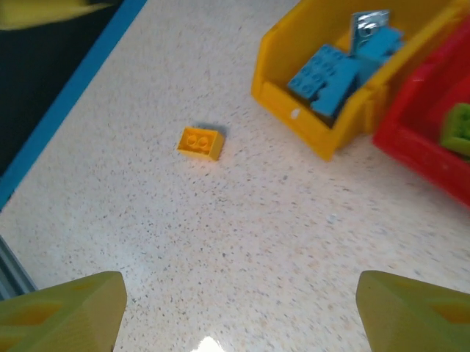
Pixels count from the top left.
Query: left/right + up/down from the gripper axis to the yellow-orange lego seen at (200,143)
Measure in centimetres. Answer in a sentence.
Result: Aligning the claw with the yellow-orange lego seen at (200,143) in the end effector's frame takes 4.5 cm to the left and 4.0 cm down.
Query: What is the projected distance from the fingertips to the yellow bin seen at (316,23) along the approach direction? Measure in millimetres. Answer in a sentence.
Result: Along the gripper's pointing direction, the yellow bin seen at (316,23) lies ahead of the fingertips by 267 mm.
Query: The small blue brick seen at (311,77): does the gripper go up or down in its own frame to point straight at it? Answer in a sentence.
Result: To aim directly at the small blue brick seen at (311,77), the end effector must shift, in its own frame, up.
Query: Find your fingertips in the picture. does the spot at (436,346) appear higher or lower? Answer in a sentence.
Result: The spot at (436,346) is lower in the picture.
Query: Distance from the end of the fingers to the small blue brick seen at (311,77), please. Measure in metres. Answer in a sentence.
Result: From the end effector fingertips to the small blue brick seen at (311,77) it is 0.269 m.
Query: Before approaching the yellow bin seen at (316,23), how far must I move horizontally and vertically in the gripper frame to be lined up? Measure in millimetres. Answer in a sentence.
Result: The alignment correction needed for the yellow bin seen at (316,23) in the tool frame is 80 mm to the right and 86 mm up.
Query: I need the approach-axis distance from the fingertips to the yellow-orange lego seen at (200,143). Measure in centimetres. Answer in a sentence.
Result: In the gripper's forward direction, the gap from the tips to the yellow-orange lego seen at (200,143) measures 25.3 cm.
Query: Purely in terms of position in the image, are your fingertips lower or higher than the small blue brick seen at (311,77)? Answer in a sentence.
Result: The fingertips are lower in the image.
